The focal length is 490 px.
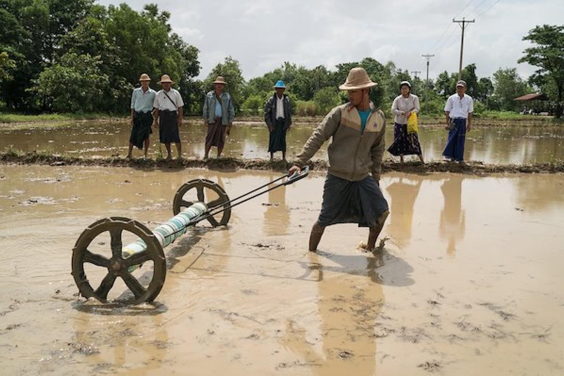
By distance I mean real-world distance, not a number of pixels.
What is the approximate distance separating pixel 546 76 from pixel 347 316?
41.4 meters

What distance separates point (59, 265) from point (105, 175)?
4689mm

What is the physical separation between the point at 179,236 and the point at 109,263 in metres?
1.14

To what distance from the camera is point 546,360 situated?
297 centimetres

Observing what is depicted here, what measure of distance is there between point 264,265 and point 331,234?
129 centimetres

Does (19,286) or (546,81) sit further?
(546,81)

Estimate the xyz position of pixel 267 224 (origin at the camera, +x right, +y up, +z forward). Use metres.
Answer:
(-0.17, -0.44, 6.02)

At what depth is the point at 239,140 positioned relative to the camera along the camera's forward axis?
16.6 meters

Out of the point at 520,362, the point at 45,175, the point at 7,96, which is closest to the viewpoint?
the point at 520,362

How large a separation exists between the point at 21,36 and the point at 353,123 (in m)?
33.6

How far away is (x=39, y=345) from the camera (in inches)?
120

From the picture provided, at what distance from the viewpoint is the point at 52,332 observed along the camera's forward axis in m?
3.22

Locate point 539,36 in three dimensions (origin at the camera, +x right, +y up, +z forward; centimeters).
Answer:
(2022, 1194, 3872)

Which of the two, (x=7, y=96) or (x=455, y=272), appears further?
(x=7, y=96)

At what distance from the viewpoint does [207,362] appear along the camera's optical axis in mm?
2904

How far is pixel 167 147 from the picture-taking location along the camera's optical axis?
10.1 metres

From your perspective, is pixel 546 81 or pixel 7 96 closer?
pixel 7 96

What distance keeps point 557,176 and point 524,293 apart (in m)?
6.59

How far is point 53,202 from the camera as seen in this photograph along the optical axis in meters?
6.74

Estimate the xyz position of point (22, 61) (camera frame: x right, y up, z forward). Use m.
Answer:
(-15.93, 7.77, 30.22)

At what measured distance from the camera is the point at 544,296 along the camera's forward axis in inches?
153

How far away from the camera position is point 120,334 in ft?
10.6

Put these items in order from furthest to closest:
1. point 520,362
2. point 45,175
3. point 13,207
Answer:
1. point 45,175
2. point 13,207
3. point 520,362
